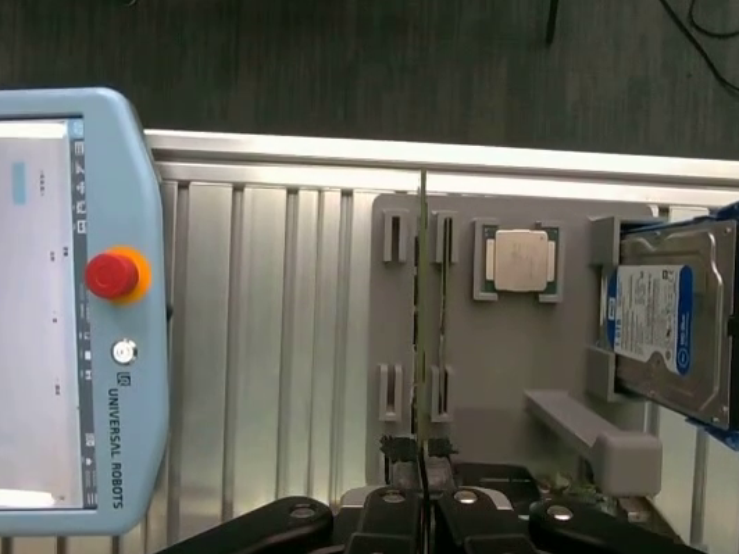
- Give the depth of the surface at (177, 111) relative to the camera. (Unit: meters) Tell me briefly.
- 1.25m, roughly.
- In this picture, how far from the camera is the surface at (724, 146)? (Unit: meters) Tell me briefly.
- The surface at (724, 146) sits about 1.27m away.
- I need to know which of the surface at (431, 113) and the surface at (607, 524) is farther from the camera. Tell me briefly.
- The surface at (431, 113) is more distant.
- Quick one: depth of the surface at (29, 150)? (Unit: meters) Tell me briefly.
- Close to 0.37m.
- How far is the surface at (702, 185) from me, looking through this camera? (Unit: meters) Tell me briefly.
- Looks like 0.41m.
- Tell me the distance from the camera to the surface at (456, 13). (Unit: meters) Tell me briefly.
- About 1.26m.
